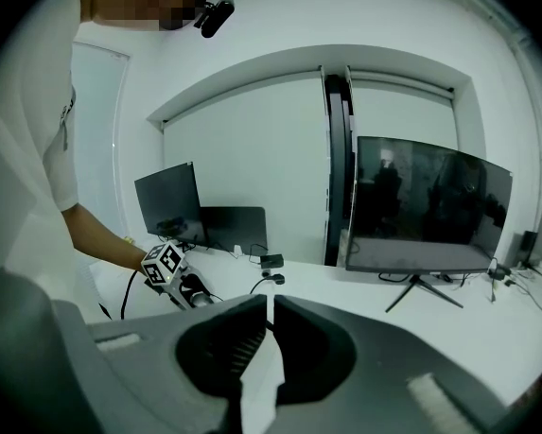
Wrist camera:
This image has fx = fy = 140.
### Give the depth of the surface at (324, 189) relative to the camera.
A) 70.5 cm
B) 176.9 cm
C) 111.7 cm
A

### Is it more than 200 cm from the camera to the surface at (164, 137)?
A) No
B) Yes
A

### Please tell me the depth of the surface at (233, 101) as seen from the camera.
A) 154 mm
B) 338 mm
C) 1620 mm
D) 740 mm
D

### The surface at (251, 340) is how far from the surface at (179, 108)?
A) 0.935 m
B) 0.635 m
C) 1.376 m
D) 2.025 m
C

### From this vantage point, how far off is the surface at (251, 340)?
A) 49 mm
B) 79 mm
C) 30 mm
B

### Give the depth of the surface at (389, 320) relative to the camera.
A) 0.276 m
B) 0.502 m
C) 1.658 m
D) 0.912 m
A

